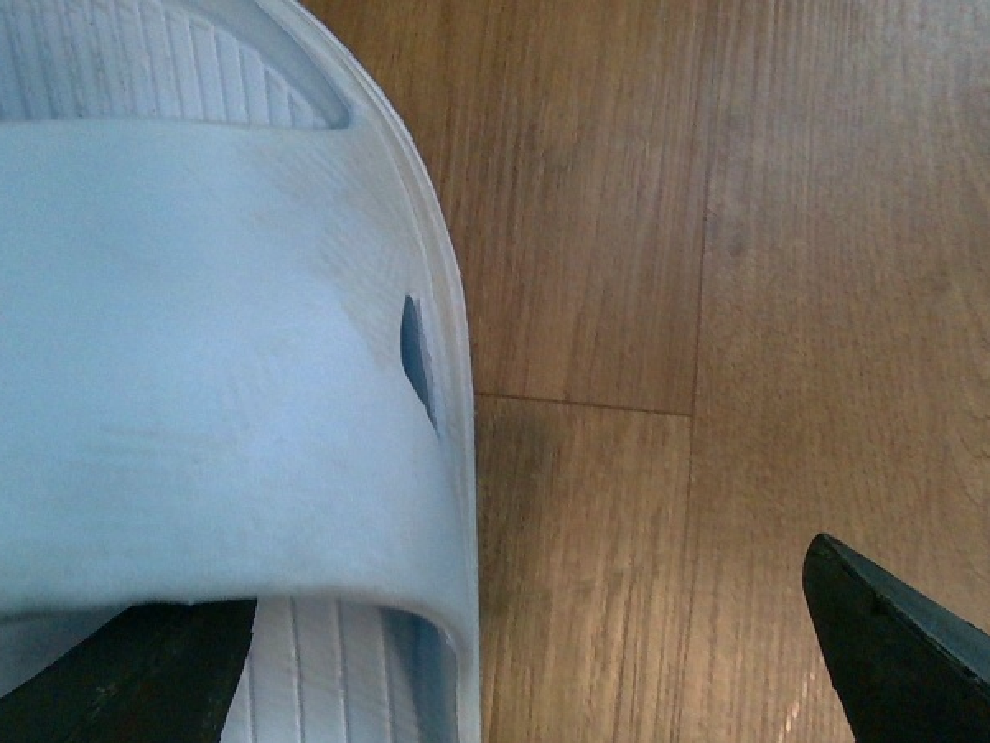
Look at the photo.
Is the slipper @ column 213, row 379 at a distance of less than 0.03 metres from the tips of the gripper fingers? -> No.
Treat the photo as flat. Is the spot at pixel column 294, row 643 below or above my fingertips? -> Below.
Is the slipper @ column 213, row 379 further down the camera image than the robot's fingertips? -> No.
